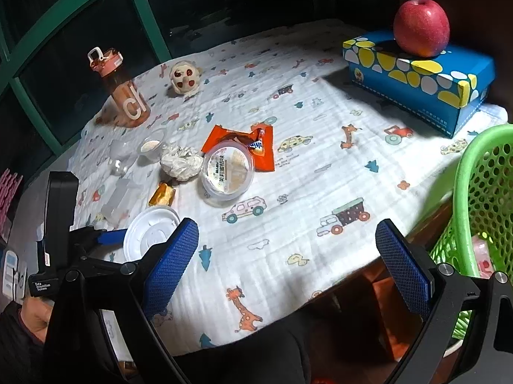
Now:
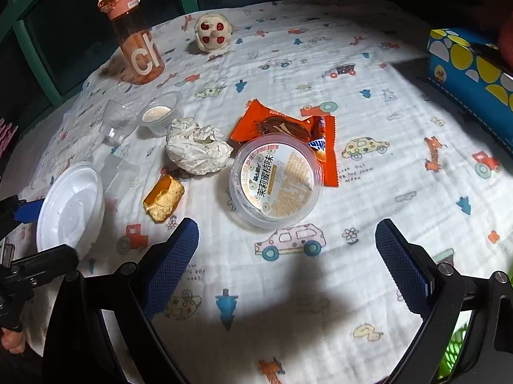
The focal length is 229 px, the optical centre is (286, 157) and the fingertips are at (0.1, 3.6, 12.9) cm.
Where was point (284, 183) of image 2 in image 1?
[232, 170]
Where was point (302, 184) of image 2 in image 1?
[242, 168]
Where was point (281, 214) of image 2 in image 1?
[233, 190]
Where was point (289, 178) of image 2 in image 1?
[235, 166]
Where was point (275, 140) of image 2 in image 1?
[225, 145]
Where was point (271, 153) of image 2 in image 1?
[223, 153]
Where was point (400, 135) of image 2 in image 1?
[322, 129]
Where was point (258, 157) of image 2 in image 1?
[216, 158]
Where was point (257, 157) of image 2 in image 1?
[215, 158]
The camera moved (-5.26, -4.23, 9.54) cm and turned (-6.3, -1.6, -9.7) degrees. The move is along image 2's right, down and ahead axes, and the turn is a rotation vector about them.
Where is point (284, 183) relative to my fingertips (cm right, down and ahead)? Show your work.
Same point in image 1: (232, 170)
Lens distortion: small
Corrected for the turn = (232, 170) rotated by (6.3, 1.6, 9.7) degrees = (239, 136)
Parallax in y = 136 - 183 = -47 px
Pixels from centre = 136 - 157 = -21 px
Depth = (focal length * move down - pixels from centre * move ahead) / parallax = (229 * (-4.23) - (-21) * 9.54) / (-47) = (-968.67 - (-200.34)) / (-47) = -768.33 / (-47) = 16.3 cm
Right of the camera = (x - centre x) * depth / focal length = (284 - 286) * 16.3 / 229 = -0.1 cm
Down from the camera = (y - centre y) * depth / focal length = (183 - 157) * 16.3 / 229 = 1.9 cm
Offset = (right, down, depth) - fingertips = (-0.1, 1.9, 16.3) - (0.1, 3.6, 12.9) = (-0.2, -1.7, 3.4) cm
Is that point where the fingertips would close? no
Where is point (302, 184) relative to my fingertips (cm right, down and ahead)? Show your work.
Same point in image 1: (242, 168)
Lens distortion: small
Corrected for the turn = (242, 168) rotated by (6.3, 1.6, 9.7) degrees = (249, 136)
Parallax in x = 249 - 302 = -53 px
Pixels from centre = 249 - 286 = -37 px
Depth = (focal length * move right - pixels from centre * move ahead) / parallax = (229 * (-5.26) - (-37) * 9.54) / (-53) = (-1204.54 - (-352.98)) / (-53) = -851.56 / (-53) = 16.1 cm
Right of the camera = (x - centre x) * depth / focal length = (302 - 286) * 16.1 / 229 = 1.1 cm
Down from the camera = (y - centre y) * depth / focal length = (184 - 157) * 16.1 / 229 = 1.9 cm
Offset = (right, down, depth) - fingertips = (1.1, 1.9, 16.1) - (0.1, 3.6, 12.9) = (1.0, -1.7, 3.2) cm
Is that point where the fingertips would close? no
